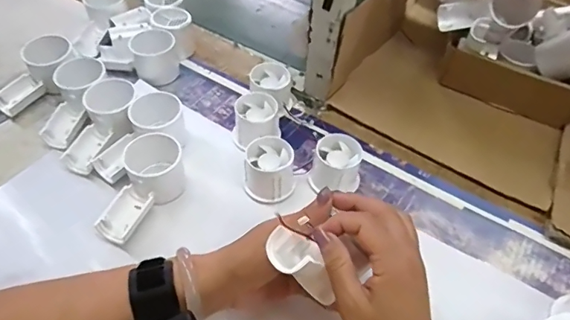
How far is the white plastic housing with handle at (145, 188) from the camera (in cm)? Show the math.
Edges: (165, 133), (122, 245)
True span: about 12.5 cm
Apparent span = sqrt((165 - 122)^2 + (245 - 133)^2) = 120 px
Focal length: about 440 px
Depth = focal length * true span / apparent span = 440 * 12.5 / 120 = 45.8 cm
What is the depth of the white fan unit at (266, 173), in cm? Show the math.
Edges: (269, 136), (269, 203)
True span: about 7.4 cm
Apparent span = 203 - 136 = 67 px
Depth = focal length * true span / apparent span = 440 * 7.4 / 67 = 48.6 cm
